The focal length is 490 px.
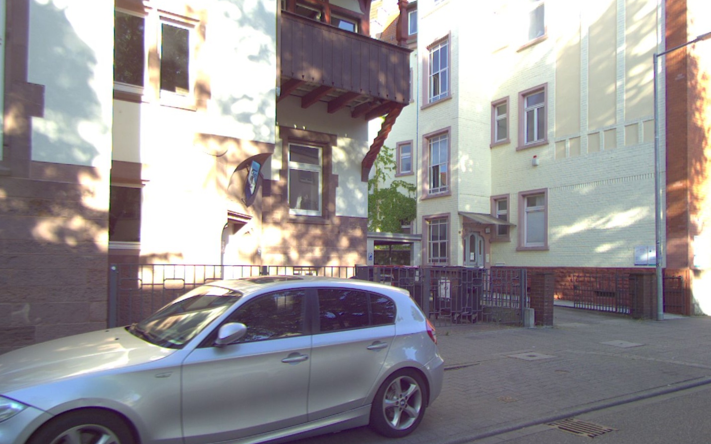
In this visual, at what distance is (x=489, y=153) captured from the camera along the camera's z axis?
22.0 m

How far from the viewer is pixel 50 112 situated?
6097 millimetres

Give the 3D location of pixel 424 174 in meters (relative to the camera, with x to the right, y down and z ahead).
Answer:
(3.04, -2.04, 22.50)

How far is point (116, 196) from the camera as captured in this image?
11.0m

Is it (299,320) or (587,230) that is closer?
(299,320)

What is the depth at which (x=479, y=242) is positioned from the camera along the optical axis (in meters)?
21.8

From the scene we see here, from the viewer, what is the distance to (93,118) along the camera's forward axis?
6372 millimetres

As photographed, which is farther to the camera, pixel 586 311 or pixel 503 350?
pixel 586 311

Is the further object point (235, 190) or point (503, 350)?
point (235, 190)

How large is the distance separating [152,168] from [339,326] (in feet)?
18.1

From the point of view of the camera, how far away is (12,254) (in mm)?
5756

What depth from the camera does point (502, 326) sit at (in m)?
10.3

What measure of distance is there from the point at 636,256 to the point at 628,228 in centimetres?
93

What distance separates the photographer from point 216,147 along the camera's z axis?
892 centimetres

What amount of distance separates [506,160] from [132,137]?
16.5 m

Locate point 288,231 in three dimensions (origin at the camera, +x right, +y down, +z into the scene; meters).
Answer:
(-1.64, 0.23, 11.86)

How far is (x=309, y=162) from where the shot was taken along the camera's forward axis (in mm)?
12584

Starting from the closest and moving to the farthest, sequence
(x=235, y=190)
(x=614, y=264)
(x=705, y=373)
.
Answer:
(x=705, y=373) → (x=235, y=190) → (x=614, y=264)

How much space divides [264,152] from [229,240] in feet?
6.43

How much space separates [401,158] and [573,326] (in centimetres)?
2042

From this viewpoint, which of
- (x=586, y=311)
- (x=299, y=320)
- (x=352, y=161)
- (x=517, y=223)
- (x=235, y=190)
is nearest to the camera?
(x=299, y=320)

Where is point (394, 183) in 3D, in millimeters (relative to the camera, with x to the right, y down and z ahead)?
(2202, -2140, 28879)

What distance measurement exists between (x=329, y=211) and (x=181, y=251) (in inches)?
186
